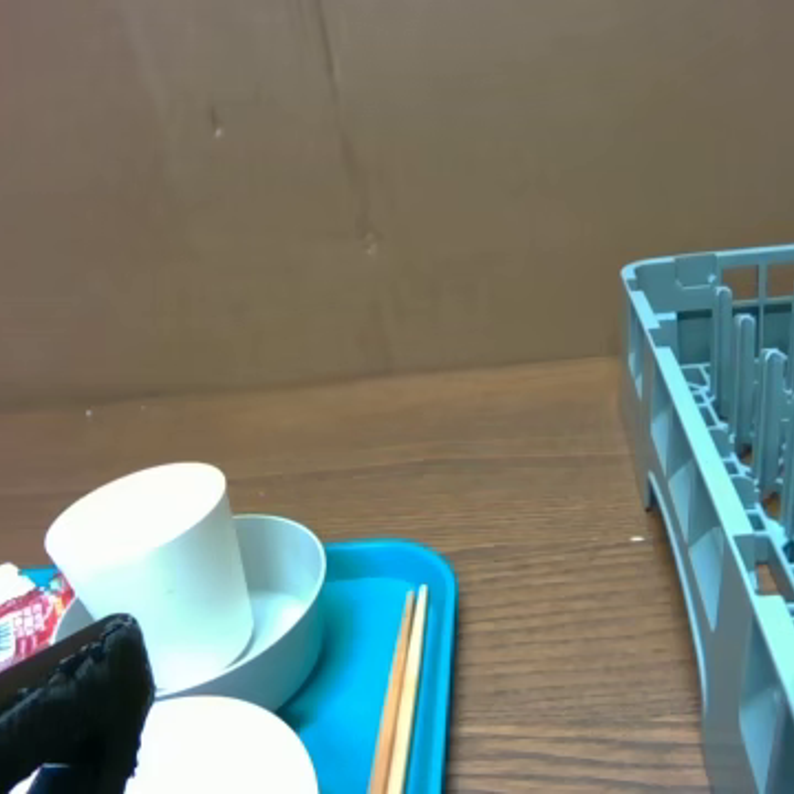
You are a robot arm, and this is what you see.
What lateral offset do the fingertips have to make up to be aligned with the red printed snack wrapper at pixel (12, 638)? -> Measured sideways from the fingers, the position of the red printed snack wrapper at pixel (12, 638) is 24.2 cm to the left.
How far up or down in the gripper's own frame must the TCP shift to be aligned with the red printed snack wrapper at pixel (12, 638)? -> The up/down offset of the red printed snack wrapper at pixel (12, 638) from the tool axis, in the tool frame, is 19.0 cm down.
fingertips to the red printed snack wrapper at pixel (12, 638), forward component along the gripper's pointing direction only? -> Only counting the approach direction, the red printed snack wrapper at pixel (12, 638) is forward of the fingertip plane by 20.1 cm.
